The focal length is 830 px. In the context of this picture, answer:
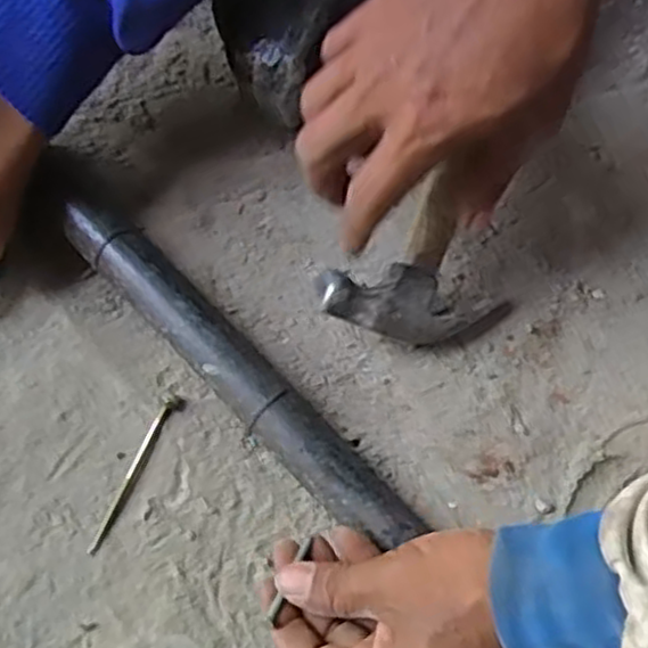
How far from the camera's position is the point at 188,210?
491 millimetres

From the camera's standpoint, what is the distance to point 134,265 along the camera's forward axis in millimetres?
443

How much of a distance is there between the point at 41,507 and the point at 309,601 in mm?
164

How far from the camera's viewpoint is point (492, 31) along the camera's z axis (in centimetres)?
32.9

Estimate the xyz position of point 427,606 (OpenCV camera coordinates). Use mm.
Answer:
(42, 114, 328)

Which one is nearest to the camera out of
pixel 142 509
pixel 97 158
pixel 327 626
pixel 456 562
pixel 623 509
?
pixel 623 509

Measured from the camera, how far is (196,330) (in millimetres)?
435

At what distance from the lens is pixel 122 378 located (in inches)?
17.95

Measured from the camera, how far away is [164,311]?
0.44 m

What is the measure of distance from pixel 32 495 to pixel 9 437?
0.04m

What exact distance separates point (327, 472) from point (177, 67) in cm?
26.5

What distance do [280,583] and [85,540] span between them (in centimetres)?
12.2

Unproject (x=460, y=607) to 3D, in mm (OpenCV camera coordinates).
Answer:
(54, 113, 325)

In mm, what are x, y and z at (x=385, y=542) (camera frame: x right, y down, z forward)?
(31, 109, 406)

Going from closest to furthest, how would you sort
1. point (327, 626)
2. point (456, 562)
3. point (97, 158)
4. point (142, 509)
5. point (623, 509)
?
point (623, 509) < point (456, 562) < point (327, 626) < point (142, 509) < point (97, 158)

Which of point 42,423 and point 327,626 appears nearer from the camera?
point 327,626

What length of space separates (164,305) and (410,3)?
7.60 inches

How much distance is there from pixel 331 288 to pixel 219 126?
0.14 m

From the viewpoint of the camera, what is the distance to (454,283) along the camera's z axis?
0.48 m

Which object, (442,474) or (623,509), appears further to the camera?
(442,474)

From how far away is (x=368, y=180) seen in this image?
370 mm

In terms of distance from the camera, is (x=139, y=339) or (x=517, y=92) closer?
(x=517, y=92)

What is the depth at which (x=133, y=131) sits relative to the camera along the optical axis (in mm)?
501
